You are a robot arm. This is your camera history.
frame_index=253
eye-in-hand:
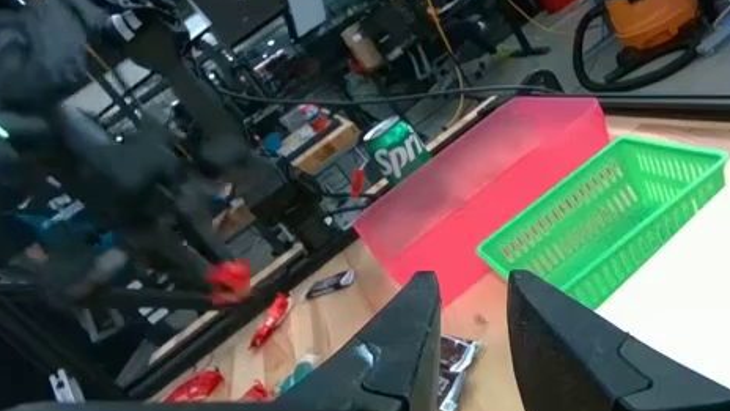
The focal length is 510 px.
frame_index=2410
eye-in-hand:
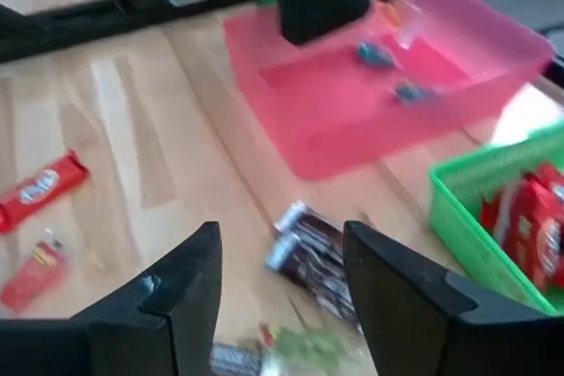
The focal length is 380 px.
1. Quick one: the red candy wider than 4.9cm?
No.
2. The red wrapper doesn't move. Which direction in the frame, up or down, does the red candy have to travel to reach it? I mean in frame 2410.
up
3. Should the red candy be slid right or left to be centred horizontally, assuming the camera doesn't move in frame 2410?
right
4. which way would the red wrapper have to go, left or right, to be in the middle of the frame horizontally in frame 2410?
right
